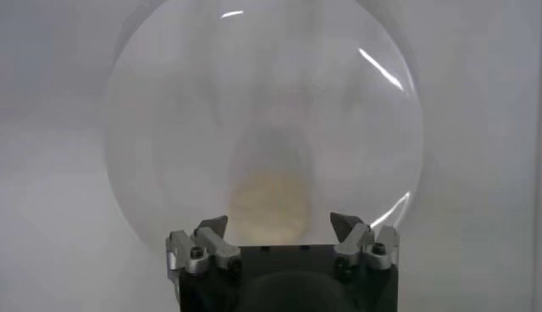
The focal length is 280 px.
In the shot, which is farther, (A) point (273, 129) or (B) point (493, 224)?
(B) point (493, 224)

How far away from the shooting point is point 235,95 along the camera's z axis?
0.962 feet

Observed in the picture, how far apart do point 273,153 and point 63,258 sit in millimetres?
236

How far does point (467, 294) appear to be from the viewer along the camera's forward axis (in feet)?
1.08

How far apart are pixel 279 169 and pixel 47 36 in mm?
269

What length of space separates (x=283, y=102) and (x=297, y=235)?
0.14 meters

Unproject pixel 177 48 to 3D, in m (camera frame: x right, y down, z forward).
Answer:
(-0.094, -0.111, 0.274)

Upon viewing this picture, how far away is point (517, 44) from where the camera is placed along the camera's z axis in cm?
33.7

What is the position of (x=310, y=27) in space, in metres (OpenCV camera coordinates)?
(0.039, -0.141, 0.293)

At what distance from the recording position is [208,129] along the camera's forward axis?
0.950 ft

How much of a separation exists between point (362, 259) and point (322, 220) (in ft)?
0.48

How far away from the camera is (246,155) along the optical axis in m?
0.30

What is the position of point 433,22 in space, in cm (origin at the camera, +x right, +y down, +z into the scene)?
(18.8, -16.3, 32.5)

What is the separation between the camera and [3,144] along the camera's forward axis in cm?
27.1

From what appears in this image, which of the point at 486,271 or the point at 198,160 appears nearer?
the point at 198,160

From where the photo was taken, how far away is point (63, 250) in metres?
0.28

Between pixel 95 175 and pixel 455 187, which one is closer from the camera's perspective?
pixel 95 175

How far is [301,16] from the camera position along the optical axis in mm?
290

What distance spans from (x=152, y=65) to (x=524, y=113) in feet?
1.41

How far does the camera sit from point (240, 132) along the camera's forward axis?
11.62 inches

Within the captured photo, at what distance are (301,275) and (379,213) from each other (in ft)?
0.65
